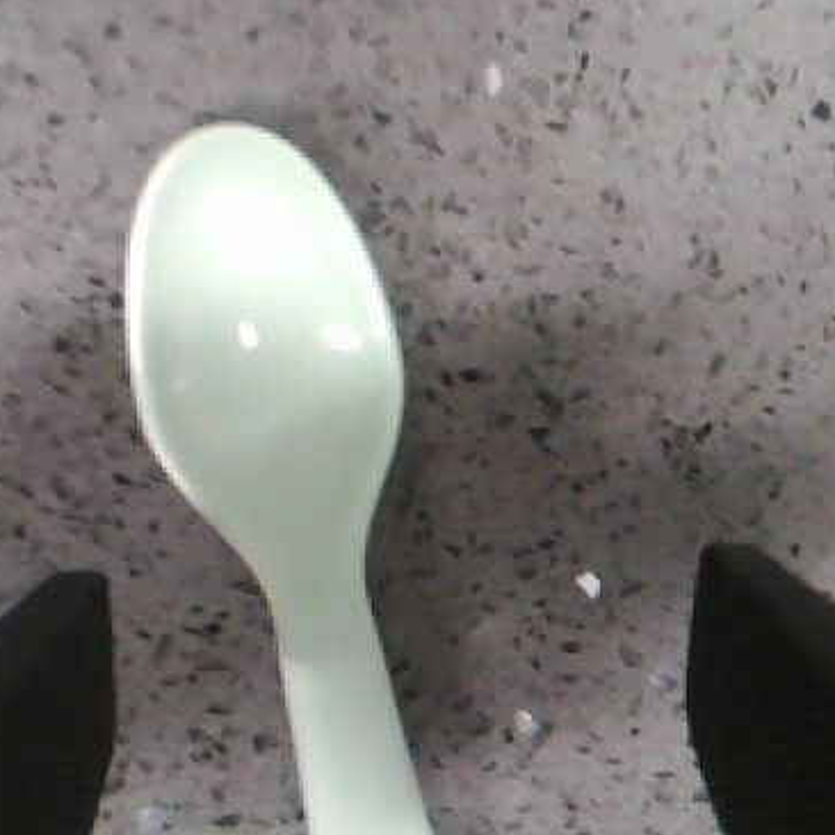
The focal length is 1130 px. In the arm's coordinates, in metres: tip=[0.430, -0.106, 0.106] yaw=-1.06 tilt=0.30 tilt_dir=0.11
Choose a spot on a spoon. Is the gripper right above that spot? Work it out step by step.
Spoon: at (263, 338)
Going straight down, the gripper lands at: (367, 564)
Error right in the image ≈ -0.013 m
Error up in the image ≈ 0.029 m
Image right, in the arm's axes = (cos(yaw), sin(yaw)) = (cos(-1.06), sin(-1.06)) = (0.489, -0.872)
Image up, in the arm's axes = (-sin(yaw), cos(yaw)) = (0.872, 0.489)
Move = error right * image right + error up * image up = -0.013 * (0.489, -0.872) + 0.029 * (0.872, 0.489) = (0.019, 0.026) m
Target = tip + move = (0.430, -0.106) + (0.019, 0.026) = (0.449, -0.080) m
Length of the move = sqrt(0.019^2 + 0.026^2) = 0.032 m
Lined up (within 0.02 m)? 0.032 >= 0.02, so no
